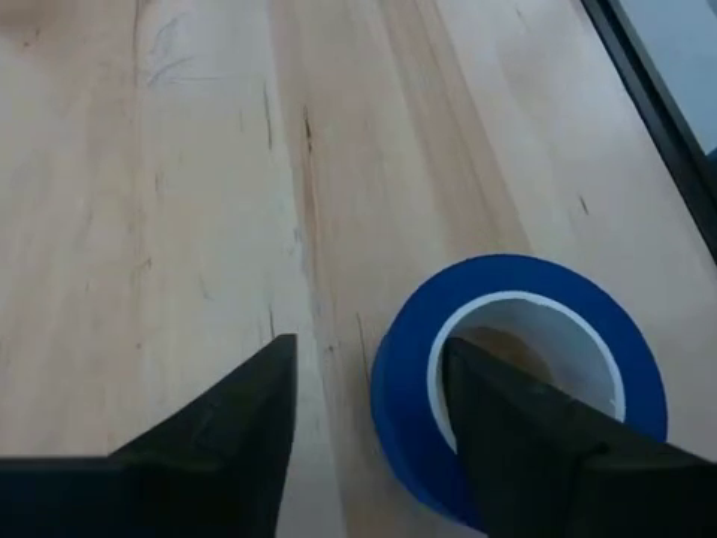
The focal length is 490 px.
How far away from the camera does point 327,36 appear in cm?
17.2

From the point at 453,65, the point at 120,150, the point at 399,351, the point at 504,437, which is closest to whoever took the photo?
the point at 504,437

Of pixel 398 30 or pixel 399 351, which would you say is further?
pixel 398 30

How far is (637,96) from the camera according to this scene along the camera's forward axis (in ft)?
0.634

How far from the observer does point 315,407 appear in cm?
11.8

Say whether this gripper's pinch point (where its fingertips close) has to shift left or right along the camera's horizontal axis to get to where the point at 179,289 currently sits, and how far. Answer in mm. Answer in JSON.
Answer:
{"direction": "left", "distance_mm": 49}

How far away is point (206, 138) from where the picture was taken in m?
0.143

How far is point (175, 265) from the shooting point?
0.408ft

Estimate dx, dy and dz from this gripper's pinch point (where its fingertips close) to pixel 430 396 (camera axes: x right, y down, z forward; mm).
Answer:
(12, 6, -10)

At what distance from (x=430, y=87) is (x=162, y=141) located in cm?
9.4

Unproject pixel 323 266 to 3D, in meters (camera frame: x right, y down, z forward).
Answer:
(-0.010, -0.001, 0.134)

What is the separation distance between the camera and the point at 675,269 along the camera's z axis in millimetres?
163

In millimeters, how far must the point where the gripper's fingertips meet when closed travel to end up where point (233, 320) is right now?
38

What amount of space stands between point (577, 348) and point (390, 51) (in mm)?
122

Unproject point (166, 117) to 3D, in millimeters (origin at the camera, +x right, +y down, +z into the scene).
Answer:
(-58, -46, 143)

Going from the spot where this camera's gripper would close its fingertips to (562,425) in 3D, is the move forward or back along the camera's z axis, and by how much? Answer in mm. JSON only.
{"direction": "back", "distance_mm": 42}

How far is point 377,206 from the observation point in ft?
0.481

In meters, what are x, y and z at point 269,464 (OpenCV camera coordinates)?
(-0.015, 0.032, 0.079)

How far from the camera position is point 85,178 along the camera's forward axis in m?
0.128

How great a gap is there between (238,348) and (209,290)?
0.017 meters

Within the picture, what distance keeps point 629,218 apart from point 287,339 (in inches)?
5.04

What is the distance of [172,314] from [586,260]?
0.125 meters

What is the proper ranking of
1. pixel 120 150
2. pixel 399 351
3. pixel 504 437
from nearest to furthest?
pixel 504 437, pixel 399 351, pixel 120 150

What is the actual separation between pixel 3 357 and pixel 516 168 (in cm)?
15.7

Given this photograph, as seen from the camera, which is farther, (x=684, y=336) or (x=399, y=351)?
(x=684, y=336)

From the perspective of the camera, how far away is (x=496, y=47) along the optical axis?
19.1cm

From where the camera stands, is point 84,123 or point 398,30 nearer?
point 84,123
